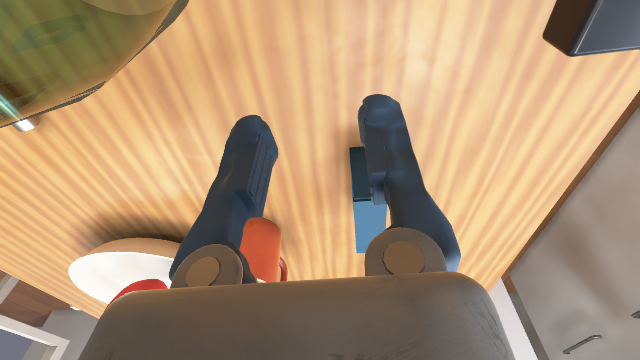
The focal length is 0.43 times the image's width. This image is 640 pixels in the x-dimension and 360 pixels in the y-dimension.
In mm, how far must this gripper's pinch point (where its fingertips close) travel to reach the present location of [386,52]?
163

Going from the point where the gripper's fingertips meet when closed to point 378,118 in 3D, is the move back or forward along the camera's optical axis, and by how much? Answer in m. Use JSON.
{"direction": "back", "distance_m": 0.020}

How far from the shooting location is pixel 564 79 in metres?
0.261

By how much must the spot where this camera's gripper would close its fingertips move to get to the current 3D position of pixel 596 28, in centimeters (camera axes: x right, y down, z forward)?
(7.5, -1.8, -4.6)

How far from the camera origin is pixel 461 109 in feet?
0.933

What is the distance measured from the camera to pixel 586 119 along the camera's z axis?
0.291m

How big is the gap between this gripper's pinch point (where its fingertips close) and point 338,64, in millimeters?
156

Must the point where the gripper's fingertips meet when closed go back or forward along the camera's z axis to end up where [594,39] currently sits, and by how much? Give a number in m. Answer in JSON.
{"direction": "back", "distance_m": 0.044}

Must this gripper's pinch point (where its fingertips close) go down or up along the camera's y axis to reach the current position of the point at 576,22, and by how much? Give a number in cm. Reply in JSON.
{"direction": "up", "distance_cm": 2.1}

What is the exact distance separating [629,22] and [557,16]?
16mm

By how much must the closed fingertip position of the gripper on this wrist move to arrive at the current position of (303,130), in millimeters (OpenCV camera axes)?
(-16, -32, 184)

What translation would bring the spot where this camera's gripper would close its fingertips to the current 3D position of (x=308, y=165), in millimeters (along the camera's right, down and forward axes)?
(-12, 4, 221)

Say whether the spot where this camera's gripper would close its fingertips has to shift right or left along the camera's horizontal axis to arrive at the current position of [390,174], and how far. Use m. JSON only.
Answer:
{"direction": "right", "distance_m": 0.023}

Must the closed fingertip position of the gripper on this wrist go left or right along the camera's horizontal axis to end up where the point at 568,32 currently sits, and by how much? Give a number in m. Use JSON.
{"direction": "right", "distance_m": 0.071}

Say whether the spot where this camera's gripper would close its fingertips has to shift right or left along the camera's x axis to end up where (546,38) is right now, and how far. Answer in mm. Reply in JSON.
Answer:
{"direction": "right", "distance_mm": 72}

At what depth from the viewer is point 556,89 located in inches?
10.55

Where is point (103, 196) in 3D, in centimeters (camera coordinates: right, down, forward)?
(-29.5, 2.3, 38.7)

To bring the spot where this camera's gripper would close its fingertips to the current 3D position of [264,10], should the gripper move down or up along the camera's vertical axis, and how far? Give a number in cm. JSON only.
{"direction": "up", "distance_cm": 11.1}
